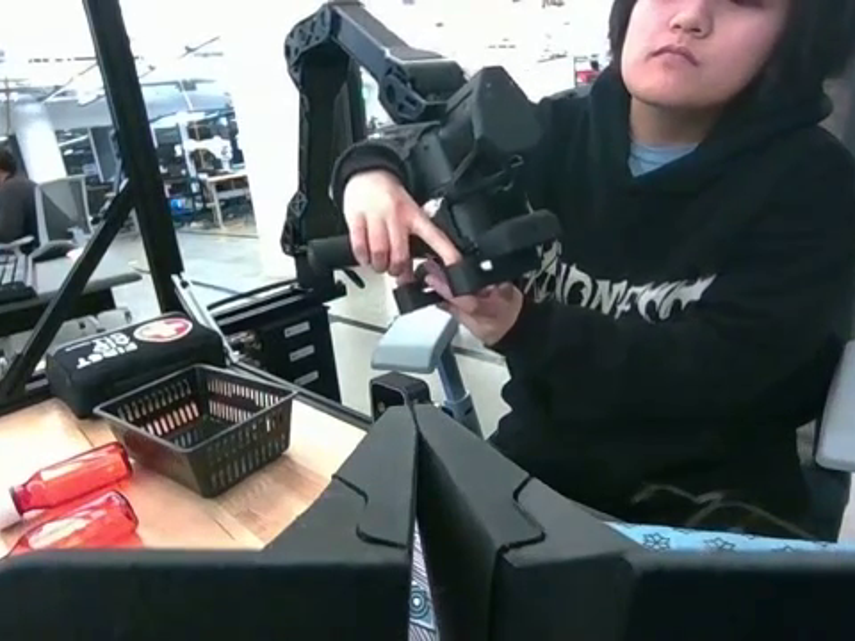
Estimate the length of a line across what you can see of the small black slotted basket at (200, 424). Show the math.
Real size ≈ 14.3 cm
Edge pixels: (136, 460), (289, 390)
Size in pixels = √((289 - 136)² + (460 - 390)²) = 168 px
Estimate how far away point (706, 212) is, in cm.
49.6
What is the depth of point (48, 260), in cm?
143.8
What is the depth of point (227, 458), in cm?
45.0
